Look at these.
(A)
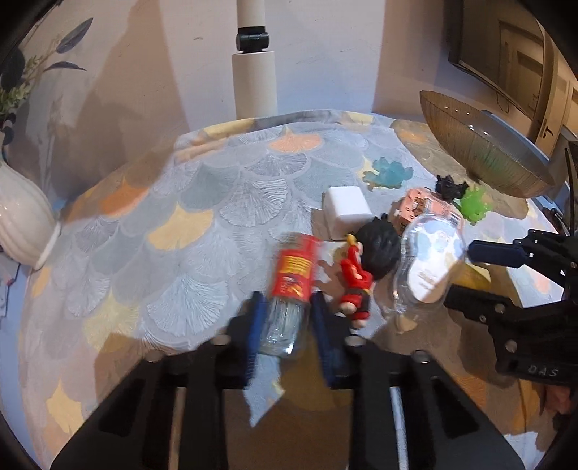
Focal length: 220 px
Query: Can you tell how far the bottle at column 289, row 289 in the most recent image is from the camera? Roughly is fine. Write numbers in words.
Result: Twelve centimetres.
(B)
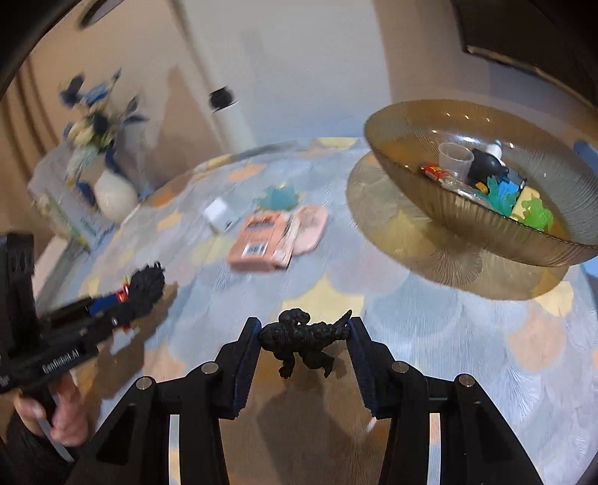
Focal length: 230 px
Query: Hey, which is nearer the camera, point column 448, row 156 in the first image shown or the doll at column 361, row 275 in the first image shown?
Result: The doll at column 361, row 275 in the first image shown.
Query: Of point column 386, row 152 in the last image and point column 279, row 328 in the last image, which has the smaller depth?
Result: Point column 279, row 328 in the last image.
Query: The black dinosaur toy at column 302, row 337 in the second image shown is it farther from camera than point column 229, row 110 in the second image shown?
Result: No.
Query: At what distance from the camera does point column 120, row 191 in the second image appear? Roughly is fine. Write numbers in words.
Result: Thirty-five centimetres.
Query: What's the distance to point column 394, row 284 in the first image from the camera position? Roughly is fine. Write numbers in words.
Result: Twelve centimetres.
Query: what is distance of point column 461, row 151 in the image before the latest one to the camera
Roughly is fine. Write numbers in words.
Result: Nineteen centimetres.
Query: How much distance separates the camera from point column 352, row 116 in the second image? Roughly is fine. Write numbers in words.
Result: Thirty-one centimetres.
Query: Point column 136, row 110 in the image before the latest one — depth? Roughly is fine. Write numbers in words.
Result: Twenty-one centimetres.
